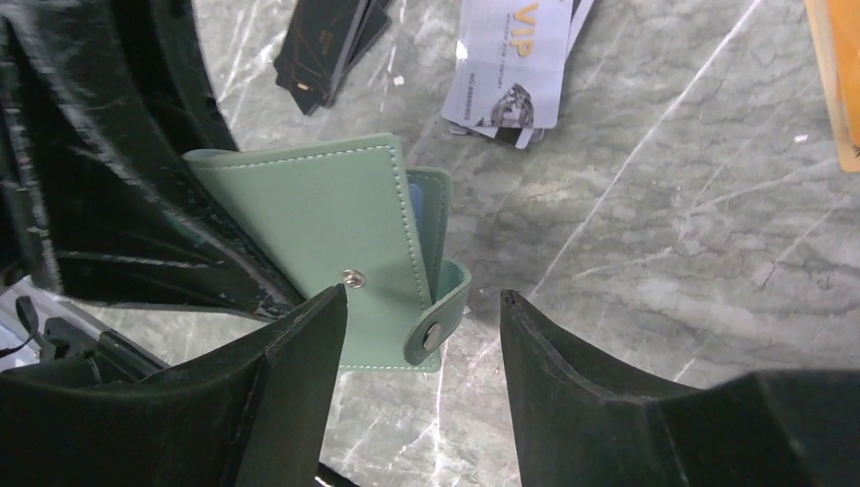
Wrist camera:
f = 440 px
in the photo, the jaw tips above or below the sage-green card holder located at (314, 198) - below
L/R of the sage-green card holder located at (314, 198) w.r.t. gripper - left
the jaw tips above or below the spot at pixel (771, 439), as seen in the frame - above
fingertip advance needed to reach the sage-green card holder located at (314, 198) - 1.8 centimeters
